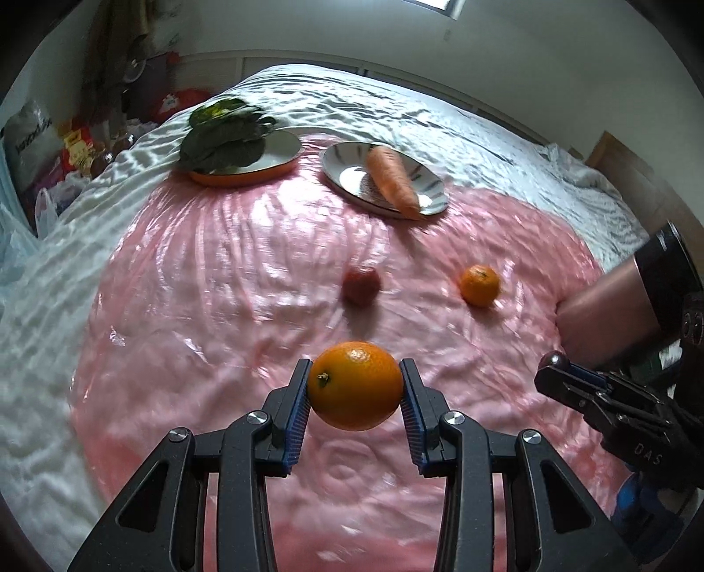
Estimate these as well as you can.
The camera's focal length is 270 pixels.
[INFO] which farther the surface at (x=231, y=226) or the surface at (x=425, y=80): surface at (x=425, y=80)
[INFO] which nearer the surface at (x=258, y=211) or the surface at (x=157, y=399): surface at (x=157, y=399)
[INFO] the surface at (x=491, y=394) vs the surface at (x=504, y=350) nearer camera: surface at (x=491, y=394)
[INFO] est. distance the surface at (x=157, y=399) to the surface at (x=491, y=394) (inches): 10.0
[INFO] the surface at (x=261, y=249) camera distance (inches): 8.5
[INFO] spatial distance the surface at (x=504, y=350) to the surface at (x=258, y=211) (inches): 10.8
